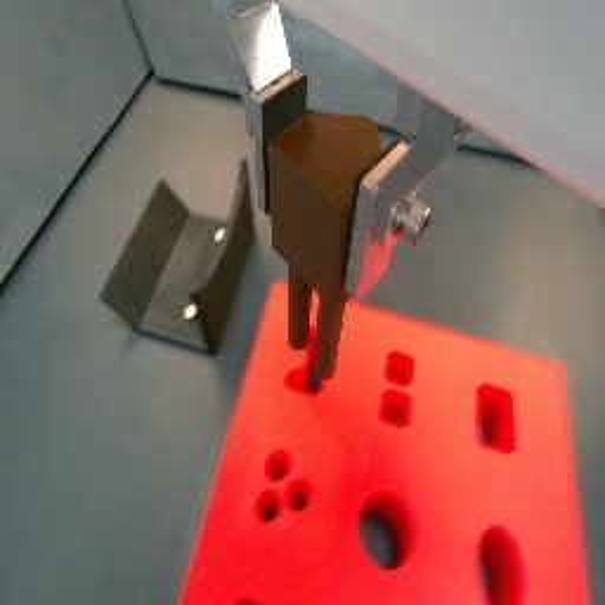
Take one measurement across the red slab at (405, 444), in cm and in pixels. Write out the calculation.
True span: about 23.7 cm
Endpoints: (225, 444), (570, 444)
Span in pixels = 570 - 225 = 345 px
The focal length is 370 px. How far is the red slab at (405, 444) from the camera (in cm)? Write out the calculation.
Depth = focal length * true span / span in pixels = 370 * 23.7 / 345 = 25.4 cm
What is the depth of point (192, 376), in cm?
33.3
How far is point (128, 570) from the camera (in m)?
0.266
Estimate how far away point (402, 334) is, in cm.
29.1
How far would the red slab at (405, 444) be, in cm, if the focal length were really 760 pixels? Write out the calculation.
Depth = focal length * true span / span in pixels = 760 * 23.7 / 345 = 52.2 cm
